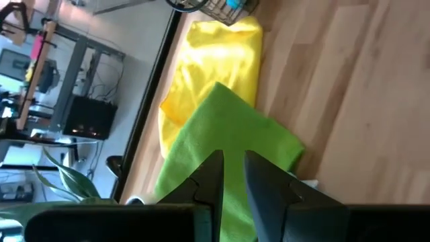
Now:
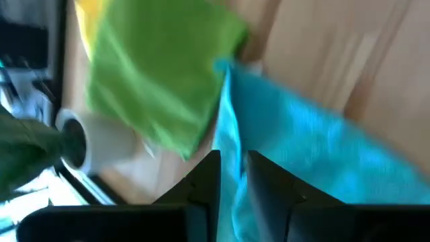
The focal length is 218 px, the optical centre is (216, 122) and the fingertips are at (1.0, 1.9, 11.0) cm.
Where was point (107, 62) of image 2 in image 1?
[181, 161]
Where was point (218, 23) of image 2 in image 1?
[277, 140]
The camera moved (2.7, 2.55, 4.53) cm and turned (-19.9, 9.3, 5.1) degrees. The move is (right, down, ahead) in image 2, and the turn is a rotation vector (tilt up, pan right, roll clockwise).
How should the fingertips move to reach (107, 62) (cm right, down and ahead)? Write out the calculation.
Match in image 1: (181, 161)
Lens distortion: small
Corrected for the turn = (181, 161) rotated by (19.9, -9.3, -5.1) degrees = (144, 89)
Parallax in x = 144 − 107 = 37 px
Pixels from centre = 144 − 216 = -72 px
Depth = (focal length × move right − pixels from centre × move ahead) / parallax = (218 × 2.7 − (-72) × 4.53) / 37 = (588.6 − (-326.16)) / 37 = 914.76 / 37 = 24.7 cm
Right of the camera = (x − centre x) × depth / focal length = (107 − 216) × 24.7 / 218 = -12.3 cm
Down from the camera = (y − centre y) × depth / focal length = (62 − 122) × 24.7 / 218 = -6.8 cm
Offset = (right, down, depth) − fingertips = (-12.3, -6.8, 24.7) − (1.0, 1.9, 11.0) = (-13.3, -8.7, 13.7) cm
Between the fingers? no
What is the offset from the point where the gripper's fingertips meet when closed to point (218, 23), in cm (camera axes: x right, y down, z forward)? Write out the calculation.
Match in image 1: (277, 140)
Lens distortion: small
Corrected for the turn = (277, 140) rotated by (19.9, -9.3, -5.1) degrees = (239, 59)
Parallax in y = 59 − 23 = 36 px
Pixels from centre = 59 − 122 = -63 px
Depth = (focal length × move down − pixels from centre × move ahead) / parallax = (218 × 2.55 − (-63) × 4.53) / 36 = (555.9 − (-285.39)) / 36 = 841.29 / 36 = 23.4 cm
Right of the camera = (x − centre x) × depth / focal length = (218 − 216) × 23.4 / 218 = 0.2 cm
Down from the camera = (y − centre y) × depth / focal length = (23 − 122) × 23.4 / 218 = -10.6 cm
Offset = (right, down, depth) − fingertips = (0.2, -10.6, 23.4) − (1.0, 1.9, 11.0) = (-0.8, -12.5, 12.4) cm
Between the fingers? no
